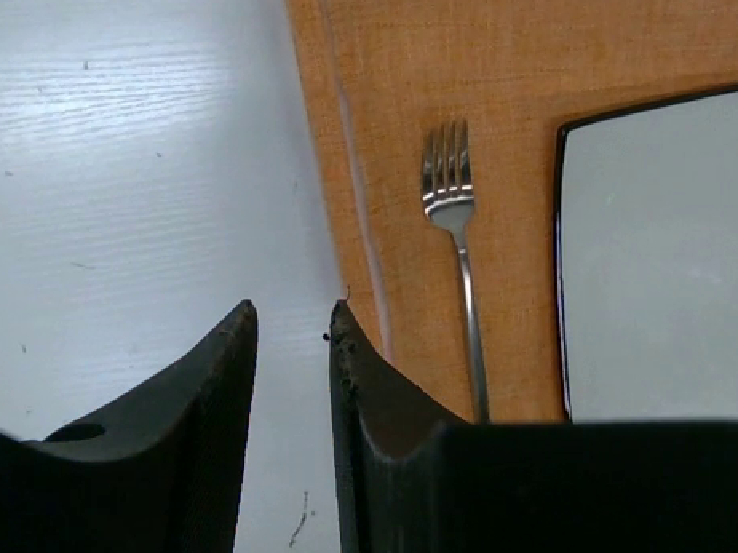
<question>Where does the slim silver metal utensil @ (448, 189) sit, left or right, with respect to the gripper?</question>
<answer>Right</answer>
<question>How deep is the slim silver metal utensil @ (448, 189) relative to the fingertips, in the gripper's pointing direction?</question>
<answer>140 millimetres</answer>
